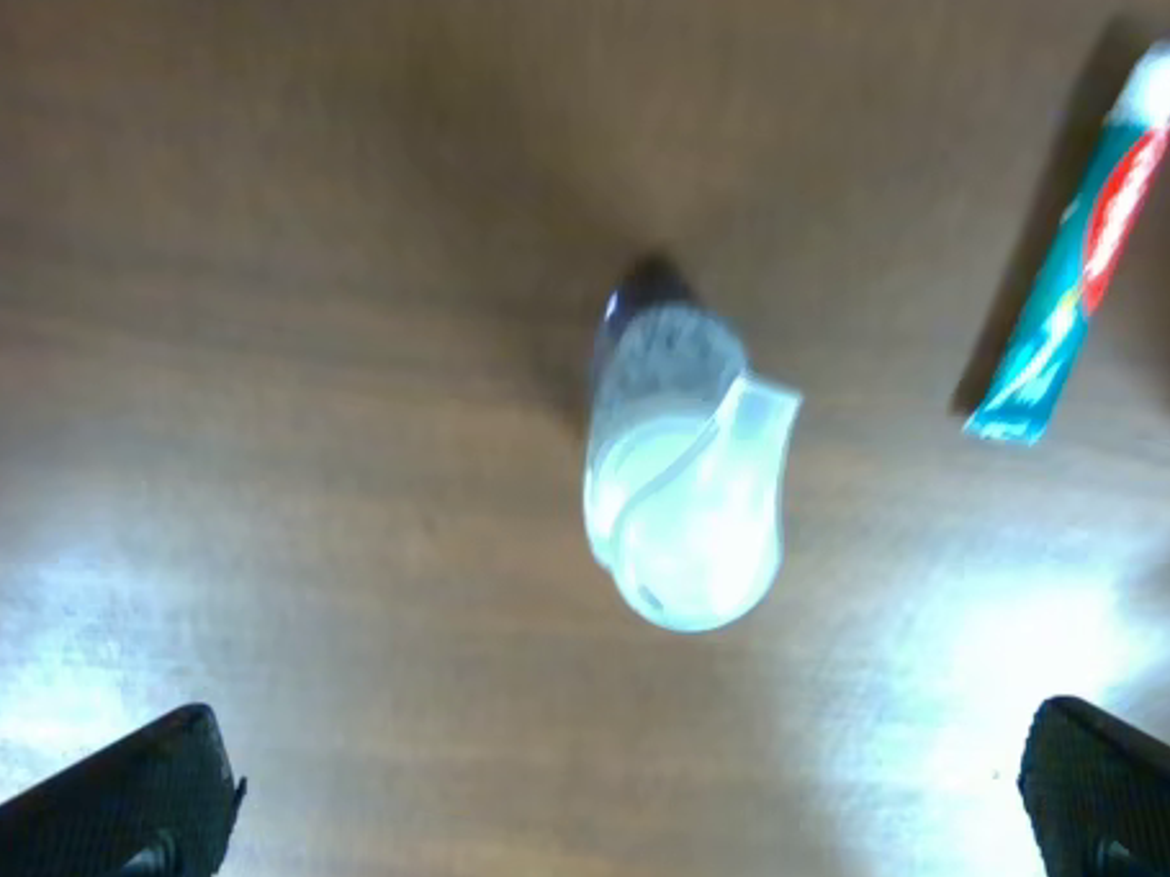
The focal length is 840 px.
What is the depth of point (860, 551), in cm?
35.8
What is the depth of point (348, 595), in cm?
35.3
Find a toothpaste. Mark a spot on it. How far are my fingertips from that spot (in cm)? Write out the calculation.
Where the fingertips would meet: at (629, 746), depth: about 9.5 cm
Toothpaste: at (1073, 281), depth: about 30.8 cm
Forward = object depth - fingertip depth = 30.8 - 9.5 = 21.3 cm
Right of the fingertips: about 16.2 cm
Down from the fingertips: about -9.7 cm
Total distance = sqrt(forward^2 + right^2 + down^2) = sqrt(21.3^2 + 16.2^2 + (-9.7)^2) = 28.5 cm
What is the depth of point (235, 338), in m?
0.32
